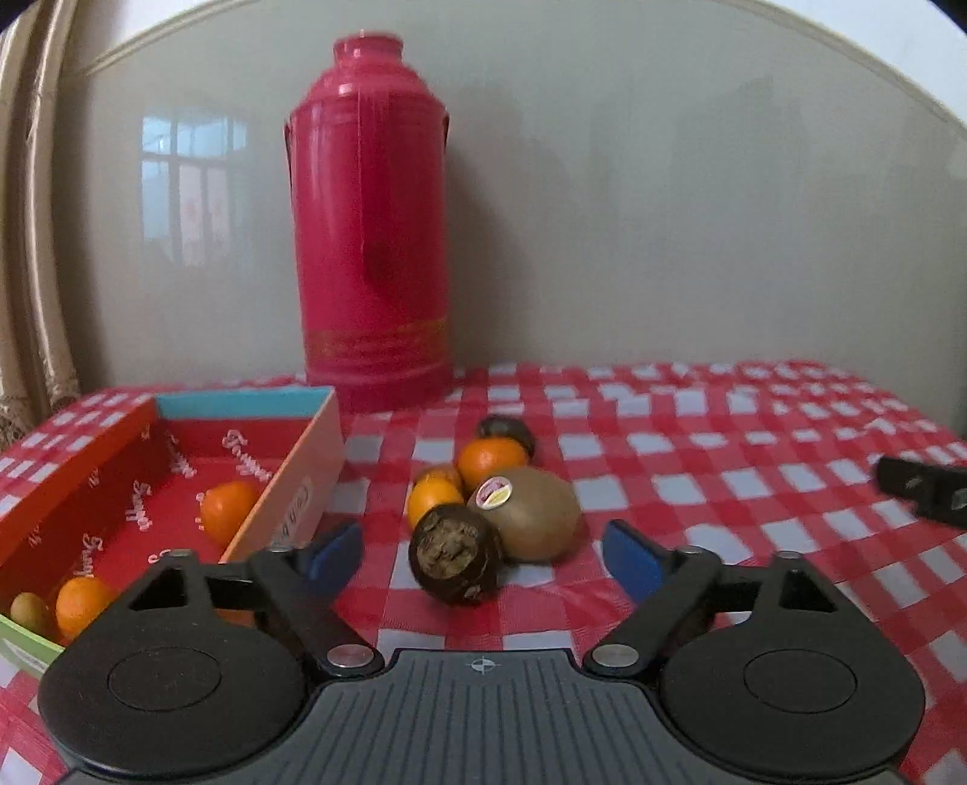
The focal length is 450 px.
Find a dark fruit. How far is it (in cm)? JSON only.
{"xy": [454, 549], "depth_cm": 19.1}
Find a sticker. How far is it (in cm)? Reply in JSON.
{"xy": [495, 491], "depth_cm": 21.7}
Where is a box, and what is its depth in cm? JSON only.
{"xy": [122, 502], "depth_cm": 24.6}
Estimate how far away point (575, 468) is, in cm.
31.0
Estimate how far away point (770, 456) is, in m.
0.312
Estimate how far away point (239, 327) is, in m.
0.519
